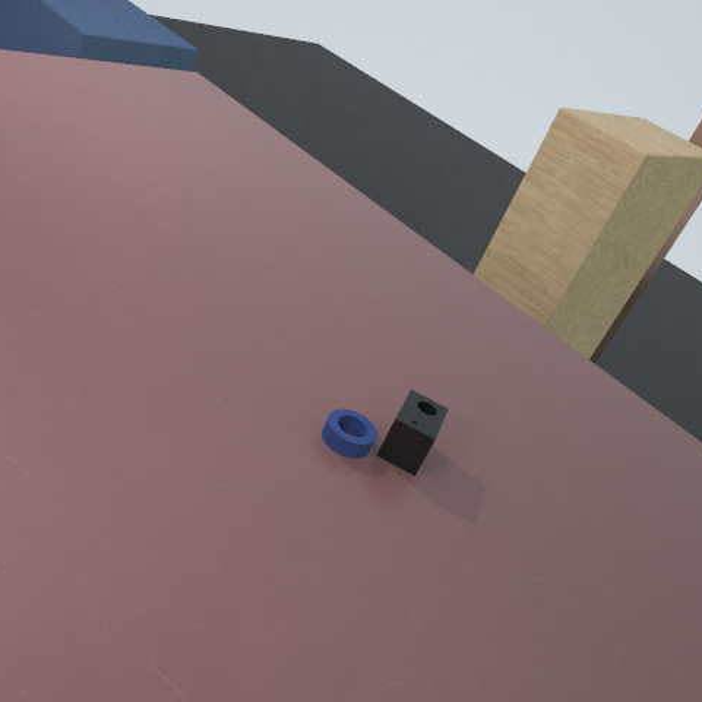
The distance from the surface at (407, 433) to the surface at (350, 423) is 64 millimetres.
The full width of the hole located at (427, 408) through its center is 22 millimetres.
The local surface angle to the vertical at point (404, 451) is 0 degrees.
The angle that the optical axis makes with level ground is 29 degrees.
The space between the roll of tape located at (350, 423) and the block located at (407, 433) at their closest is 8 millimetres.
